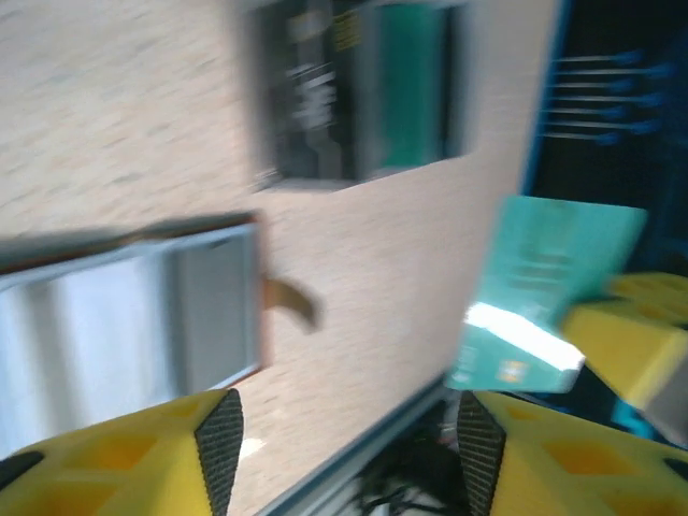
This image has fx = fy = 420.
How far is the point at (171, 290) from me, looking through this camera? 8 inches
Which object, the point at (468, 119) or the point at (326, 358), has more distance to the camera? The point at (468, 119)
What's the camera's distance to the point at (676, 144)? 22 inches
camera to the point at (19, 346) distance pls 6 inches
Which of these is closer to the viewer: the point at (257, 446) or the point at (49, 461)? The point at (49, 461)
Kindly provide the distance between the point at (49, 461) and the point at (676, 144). 29 inches
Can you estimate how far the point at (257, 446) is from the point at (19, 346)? 7 inches
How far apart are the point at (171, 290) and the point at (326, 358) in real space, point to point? 7 inches
